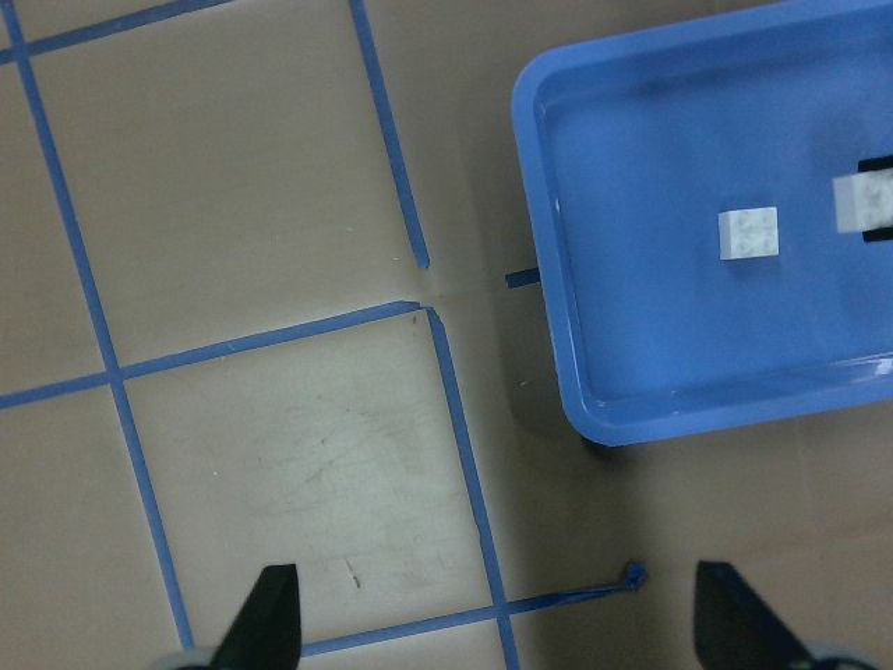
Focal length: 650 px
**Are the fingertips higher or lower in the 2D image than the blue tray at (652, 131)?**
Lower.

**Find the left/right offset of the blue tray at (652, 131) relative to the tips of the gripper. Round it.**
13 cm to the right.

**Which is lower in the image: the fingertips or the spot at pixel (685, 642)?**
The spot at pixel (685, 642).

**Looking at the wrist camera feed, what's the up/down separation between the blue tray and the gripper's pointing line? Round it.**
17 cm up.

